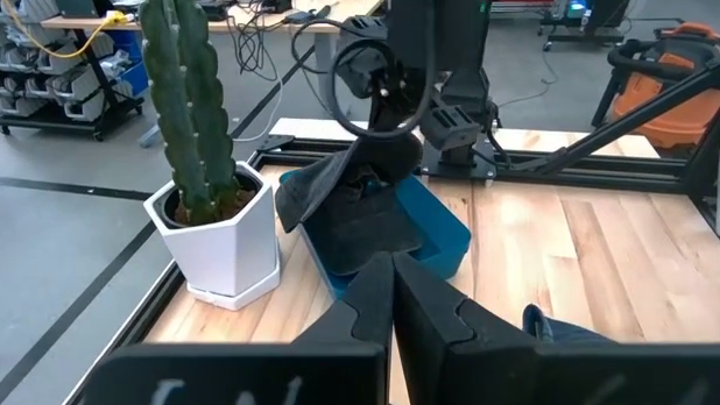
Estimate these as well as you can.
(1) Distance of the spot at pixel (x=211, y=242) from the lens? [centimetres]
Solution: 41
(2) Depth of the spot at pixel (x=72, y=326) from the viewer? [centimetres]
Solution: 155
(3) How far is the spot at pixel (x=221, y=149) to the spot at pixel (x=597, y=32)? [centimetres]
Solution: 436
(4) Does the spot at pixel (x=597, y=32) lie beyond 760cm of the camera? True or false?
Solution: False
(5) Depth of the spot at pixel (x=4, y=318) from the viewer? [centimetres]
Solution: 160
